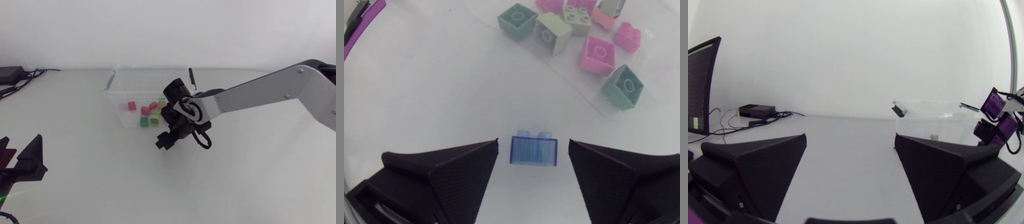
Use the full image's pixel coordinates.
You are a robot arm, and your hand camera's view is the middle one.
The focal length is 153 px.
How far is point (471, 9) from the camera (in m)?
0.175
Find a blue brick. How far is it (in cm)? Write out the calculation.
Pixel: (534, 152)
Edges: (510, 147), (557, 149)
Apparent span = sqrt((557 - 510)**2 + (149 - 147)**2) = 47 px
True span ~ 3.2 cm
Depth = focal length * true span / apparent span = 153 * 3.2 / 47 = 10.4 cm
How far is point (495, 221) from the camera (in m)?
0.106
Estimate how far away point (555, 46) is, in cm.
14.8
